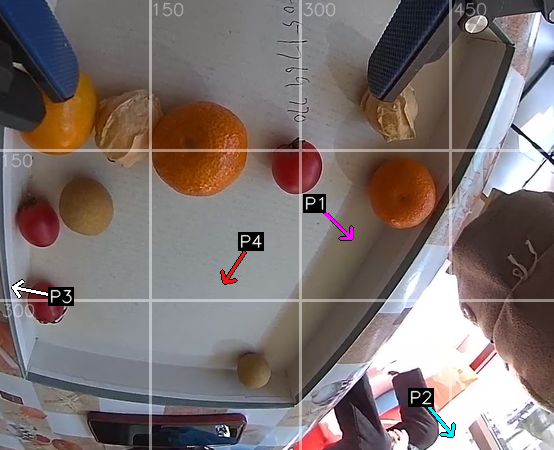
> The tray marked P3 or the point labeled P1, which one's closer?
The tray marked P3.
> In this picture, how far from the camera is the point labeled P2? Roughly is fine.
129 cm.
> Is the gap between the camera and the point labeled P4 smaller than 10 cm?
No.
